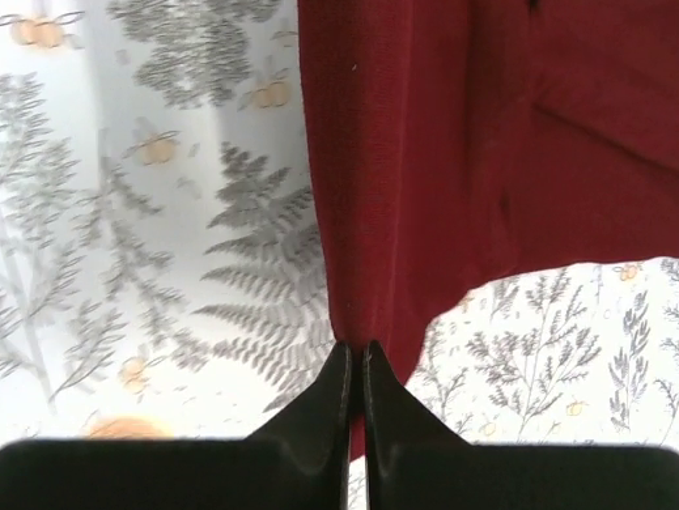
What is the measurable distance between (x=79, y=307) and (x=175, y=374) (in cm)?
5.5

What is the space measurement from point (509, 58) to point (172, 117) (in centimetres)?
16.8

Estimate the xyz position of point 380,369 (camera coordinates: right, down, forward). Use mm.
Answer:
(9, 26, 116)

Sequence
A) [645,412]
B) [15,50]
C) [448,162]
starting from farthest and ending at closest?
[645,412]
[448,162]
[15,50]

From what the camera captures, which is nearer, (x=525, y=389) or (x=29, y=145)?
(x=29, y=145)

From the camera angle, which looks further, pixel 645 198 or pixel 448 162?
pixel 645 198

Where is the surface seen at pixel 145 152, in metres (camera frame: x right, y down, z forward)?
(-0.087, -0.046, 0.237)

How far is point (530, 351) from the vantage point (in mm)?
321

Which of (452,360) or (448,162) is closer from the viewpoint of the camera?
(448,162)

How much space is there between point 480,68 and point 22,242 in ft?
0.760

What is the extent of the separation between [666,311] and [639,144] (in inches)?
5.04

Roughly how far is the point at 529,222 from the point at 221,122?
17.7 cm

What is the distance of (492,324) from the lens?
308mm

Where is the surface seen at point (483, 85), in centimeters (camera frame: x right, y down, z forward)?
(7.4, -8.7, 26.5)

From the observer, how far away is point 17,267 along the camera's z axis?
0.231 meters

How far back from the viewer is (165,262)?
24.8 cm

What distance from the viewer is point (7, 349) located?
0.774 feet

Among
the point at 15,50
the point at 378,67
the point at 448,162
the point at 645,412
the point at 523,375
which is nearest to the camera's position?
the point at 378,67

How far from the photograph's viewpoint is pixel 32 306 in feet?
0.773

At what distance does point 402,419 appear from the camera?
8.6 centimetres

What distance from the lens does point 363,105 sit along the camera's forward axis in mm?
134

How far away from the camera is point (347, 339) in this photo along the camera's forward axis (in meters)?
0.140

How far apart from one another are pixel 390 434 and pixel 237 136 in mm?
196
